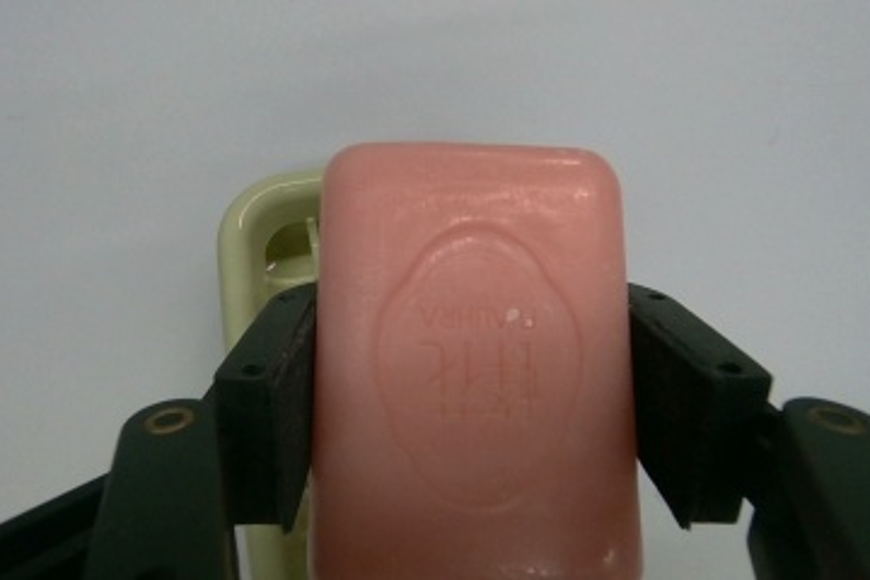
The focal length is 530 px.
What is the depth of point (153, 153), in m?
0.184
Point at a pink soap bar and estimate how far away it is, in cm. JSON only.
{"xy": [472, 455], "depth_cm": 7.7}
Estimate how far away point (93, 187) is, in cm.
17.9
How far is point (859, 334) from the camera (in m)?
0.175
